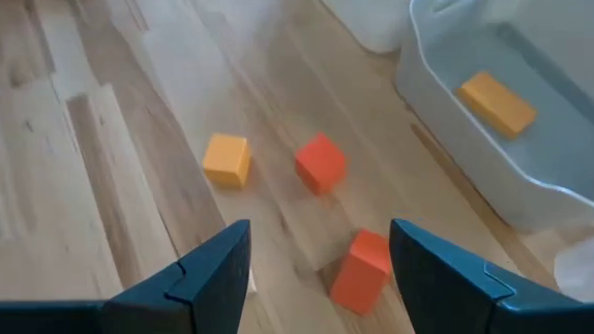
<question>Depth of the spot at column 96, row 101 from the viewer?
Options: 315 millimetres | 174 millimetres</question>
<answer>315 millimetres</answer>
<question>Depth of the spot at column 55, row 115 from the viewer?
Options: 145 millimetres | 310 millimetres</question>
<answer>310 millimetres</answer>
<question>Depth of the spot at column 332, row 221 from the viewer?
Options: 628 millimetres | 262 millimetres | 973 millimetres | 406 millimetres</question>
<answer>262 millimetres</answer>
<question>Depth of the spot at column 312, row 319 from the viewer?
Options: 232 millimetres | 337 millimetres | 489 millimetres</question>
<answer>232 millimetres</answer>
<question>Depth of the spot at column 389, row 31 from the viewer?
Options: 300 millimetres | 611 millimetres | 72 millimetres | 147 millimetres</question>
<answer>300 millimetres</answer>
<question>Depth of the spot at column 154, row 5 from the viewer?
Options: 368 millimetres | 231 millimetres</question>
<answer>368 millimetres</answer>
